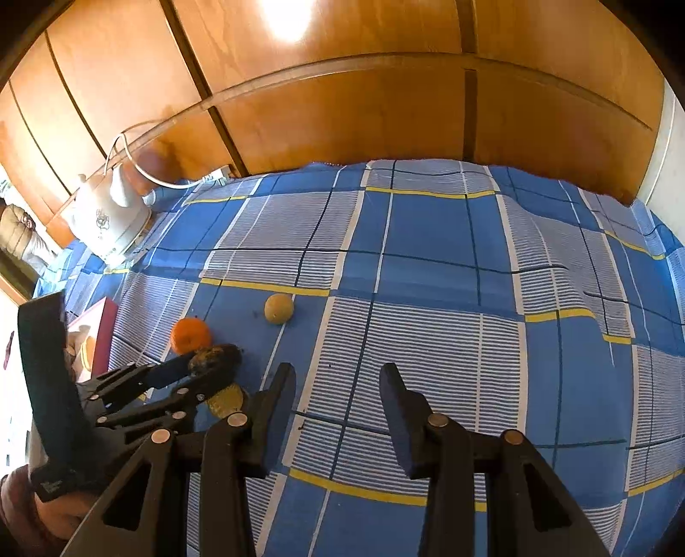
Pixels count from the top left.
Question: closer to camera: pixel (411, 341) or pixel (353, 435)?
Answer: pixel (353, 435)

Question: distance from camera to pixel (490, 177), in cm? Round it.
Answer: 27

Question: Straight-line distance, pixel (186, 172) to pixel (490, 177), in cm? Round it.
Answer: 55

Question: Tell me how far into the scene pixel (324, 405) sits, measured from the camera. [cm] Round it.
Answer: 19

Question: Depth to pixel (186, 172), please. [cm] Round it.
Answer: 44

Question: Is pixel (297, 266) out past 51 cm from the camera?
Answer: No

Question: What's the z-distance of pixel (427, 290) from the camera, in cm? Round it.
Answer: 22

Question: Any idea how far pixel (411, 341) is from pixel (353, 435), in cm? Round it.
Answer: 9

